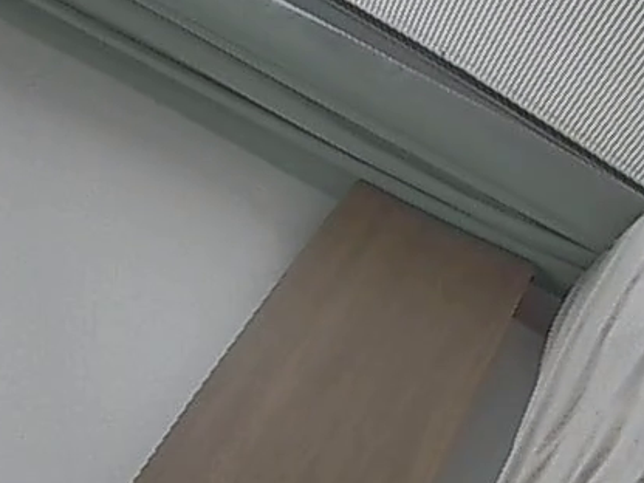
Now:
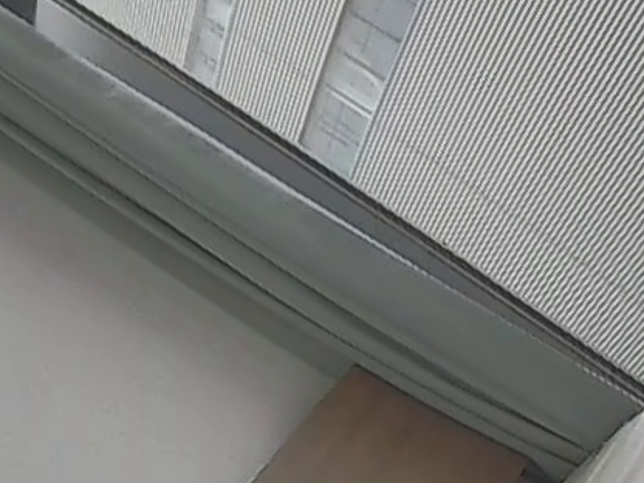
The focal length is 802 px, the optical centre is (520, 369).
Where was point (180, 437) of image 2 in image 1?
[190, 260]
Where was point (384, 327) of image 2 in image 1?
[390, 138]
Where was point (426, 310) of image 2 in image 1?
[432, 117]
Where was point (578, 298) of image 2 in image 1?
[582, 101]
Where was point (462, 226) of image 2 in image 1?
[462, 35]
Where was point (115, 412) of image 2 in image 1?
[122, 242]
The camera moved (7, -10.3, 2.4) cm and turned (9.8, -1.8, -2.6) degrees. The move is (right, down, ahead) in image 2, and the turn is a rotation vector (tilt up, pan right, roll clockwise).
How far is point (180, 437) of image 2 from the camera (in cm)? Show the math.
Match in image 1: (190, 260)
Lens distortion: too large to triangulate
Depth ≈ 137.8 cm
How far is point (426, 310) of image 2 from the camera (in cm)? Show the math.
Match in image 1: (432, 117)
Lens distortion: too large to triangulate
Depth ≈ 138.4 cm
